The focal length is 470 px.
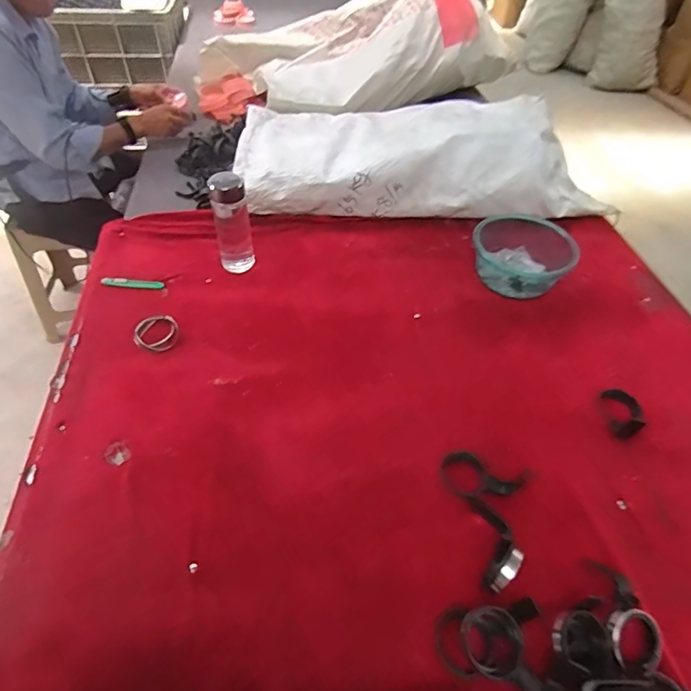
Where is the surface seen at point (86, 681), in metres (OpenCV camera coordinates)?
(-0.287, 0.373, 0.517)

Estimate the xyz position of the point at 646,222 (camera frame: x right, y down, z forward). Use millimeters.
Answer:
(1413, -577, 2188)

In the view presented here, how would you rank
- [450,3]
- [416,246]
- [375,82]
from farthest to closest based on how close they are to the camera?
1. [450,3]
2. [375,82]
3. [416,246]

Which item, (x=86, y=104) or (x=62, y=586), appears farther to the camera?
(x=86, y=104)

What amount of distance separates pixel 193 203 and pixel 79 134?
0.346m

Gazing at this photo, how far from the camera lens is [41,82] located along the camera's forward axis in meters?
1.168

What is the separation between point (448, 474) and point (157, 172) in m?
1.024

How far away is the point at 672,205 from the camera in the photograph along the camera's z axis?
2291 mm

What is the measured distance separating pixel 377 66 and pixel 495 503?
48.60 inches

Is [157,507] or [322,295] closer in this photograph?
[157,507]

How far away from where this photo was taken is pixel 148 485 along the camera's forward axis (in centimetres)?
65.7

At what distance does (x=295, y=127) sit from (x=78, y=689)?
111.7cm

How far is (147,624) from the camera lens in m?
0.556

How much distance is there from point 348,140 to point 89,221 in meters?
0.799

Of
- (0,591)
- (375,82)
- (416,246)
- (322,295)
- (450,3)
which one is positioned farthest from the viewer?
(450,3)

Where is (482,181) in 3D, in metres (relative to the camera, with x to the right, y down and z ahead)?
(0.300, -0.360, 1.023)

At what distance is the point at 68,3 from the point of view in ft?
5.503

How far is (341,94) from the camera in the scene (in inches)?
50.97

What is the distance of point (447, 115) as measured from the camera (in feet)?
3.534

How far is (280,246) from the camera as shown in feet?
3.184

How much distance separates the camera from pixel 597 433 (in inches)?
28.56

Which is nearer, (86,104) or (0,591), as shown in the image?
(0,591)

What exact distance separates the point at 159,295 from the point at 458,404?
1.897 ft
